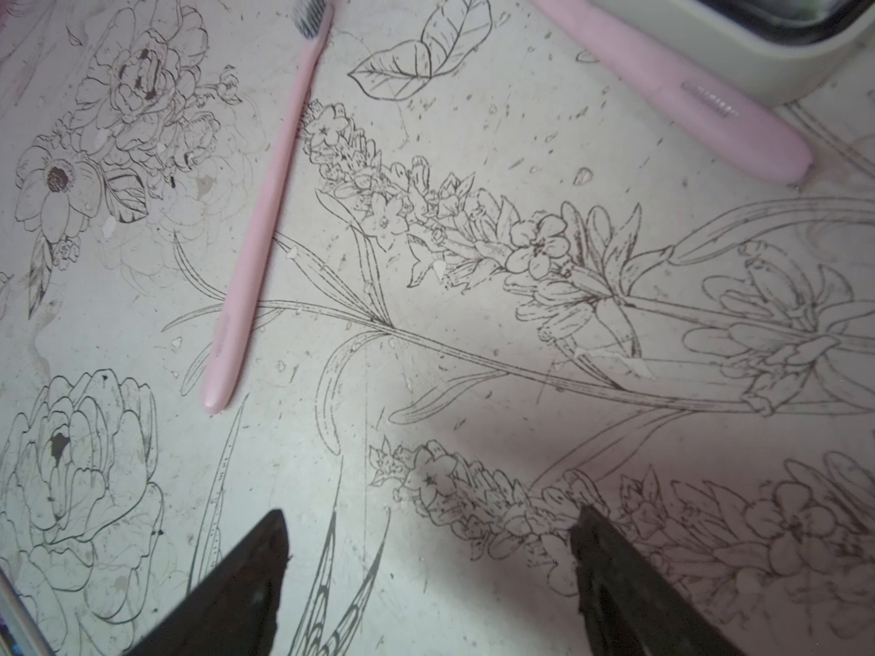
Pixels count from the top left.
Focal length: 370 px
[request] What side-to-side motion aligns the claw with the pink toothbrush located at (721, 117)? [cm] A rough figure will do. Count right as positive.
[reply] +9
[request] In the camera's picture, would you move the gripper up or down to point at the pink toothbrush located at (721, 117)?
[reply] up
[request] find the forward offset of the pink toothbrush located at (721, 117) from the fingertips along the approach axis
[cm] A rough figure will do.
[reply] 7
